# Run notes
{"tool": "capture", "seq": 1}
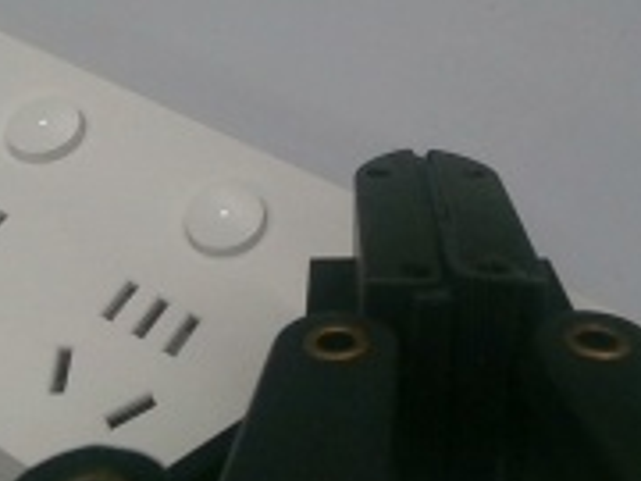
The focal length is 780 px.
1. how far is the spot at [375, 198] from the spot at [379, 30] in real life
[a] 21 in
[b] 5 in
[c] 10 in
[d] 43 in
[b] 5 in
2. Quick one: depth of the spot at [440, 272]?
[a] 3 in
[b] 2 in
[a] 3 in
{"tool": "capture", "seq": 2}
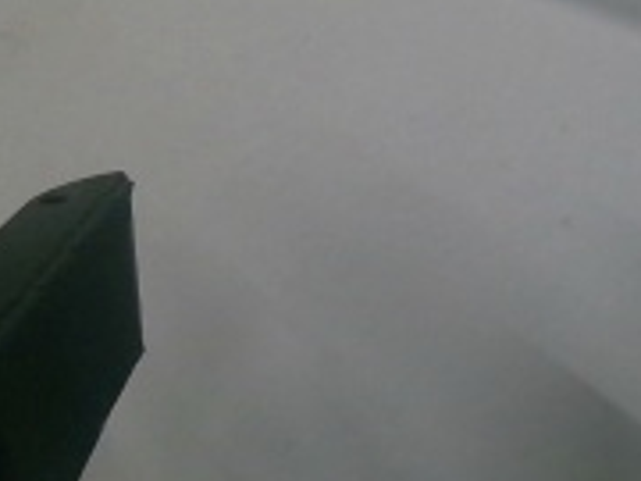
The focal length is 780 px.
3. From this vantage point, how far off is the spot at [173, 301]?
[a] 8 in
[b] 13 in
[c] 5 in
[c] 5 in
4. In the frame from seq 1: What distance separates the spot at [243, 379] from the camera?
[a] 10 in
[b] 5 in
[b] 5 in
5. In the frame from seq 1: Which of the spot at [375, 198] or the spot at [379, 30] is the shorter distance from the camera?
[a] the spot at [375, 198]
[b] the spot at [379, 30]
[a] the spot at [375, 198]
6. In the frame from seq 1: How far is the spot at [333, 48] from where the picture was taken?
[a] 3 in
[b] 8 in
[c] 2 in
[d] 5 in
[b] 8 in
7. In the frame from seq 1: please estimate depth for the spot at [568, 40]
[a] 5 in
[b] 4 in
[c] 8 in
[c] 8 in
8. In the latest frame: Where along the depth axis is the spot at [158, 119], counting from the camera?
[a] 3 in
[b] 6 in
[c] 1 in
[b] 6 in
